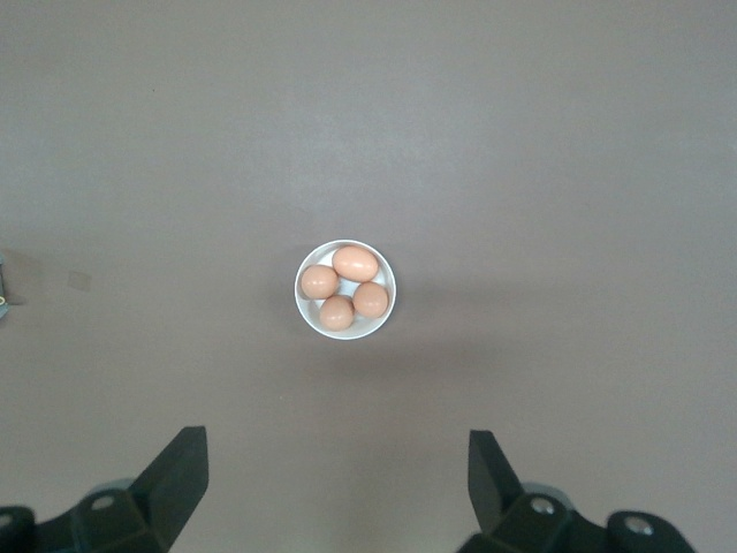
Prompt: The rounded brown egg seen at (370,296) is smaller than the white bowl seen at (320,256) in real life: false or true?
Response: true

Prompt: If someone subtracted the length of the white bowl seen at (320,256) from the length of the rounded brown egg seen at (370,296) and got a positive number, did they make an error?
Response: yes

